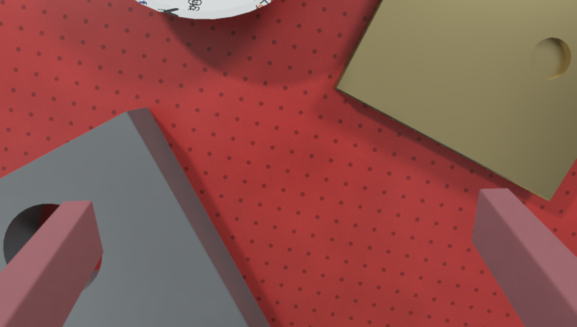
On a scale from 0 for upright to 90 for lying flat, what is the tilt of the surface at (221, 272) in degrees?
1 degree

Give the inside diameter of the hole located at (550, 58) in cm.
1.7 cm

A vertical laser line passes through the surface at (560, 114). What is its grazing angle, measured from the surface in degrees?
90 degrees

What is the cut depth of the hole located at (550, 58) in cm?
0.4 cm

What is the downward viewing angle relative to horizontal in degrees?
80 degrees

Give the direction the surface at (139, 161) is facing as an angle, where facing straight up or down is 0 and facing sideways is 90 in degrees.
0 degrees

